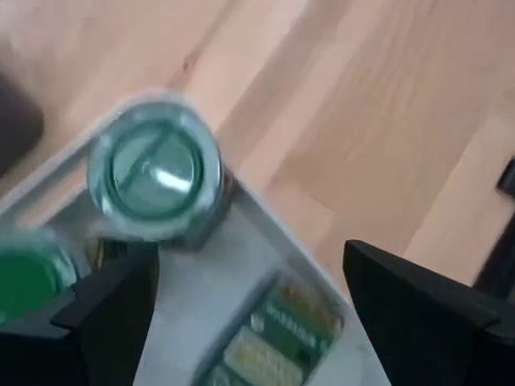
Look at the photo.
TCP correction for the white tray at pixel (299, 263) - right 4.2 cm; down 5.8 cm
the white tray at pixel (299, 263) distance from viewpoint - 21.7 cm
